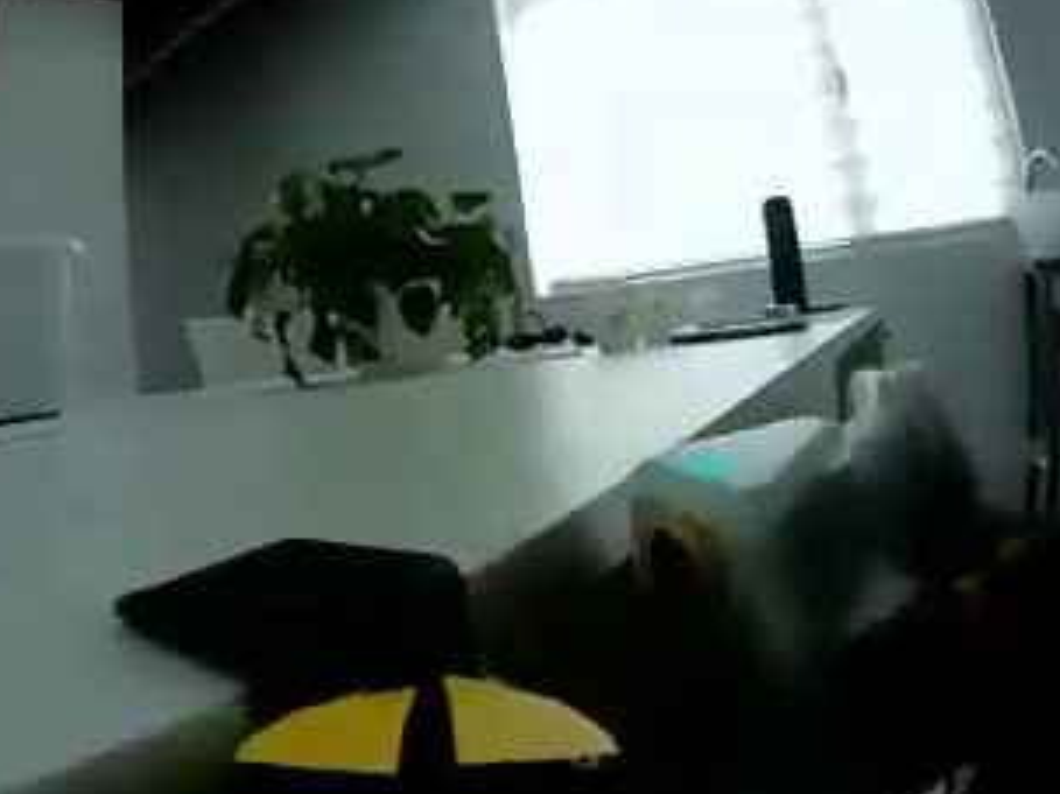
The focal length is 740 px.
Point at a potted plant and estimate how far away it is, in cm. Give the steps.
Position in the image: (358, 264)
Endpoints: (229, 288), (508, 241)
Span in the image = sqrt((508 - 229)^2 + (288 - 241)^2) = 283 px
True span: about 40.5 cm
Depth = focal length * true span / span in the image = 740 * 40.5 / 283 = 105.9 cm
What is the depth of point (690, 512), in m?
0.156
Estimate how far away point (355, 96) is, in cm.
320.7
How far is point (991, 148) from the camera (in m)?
1.718
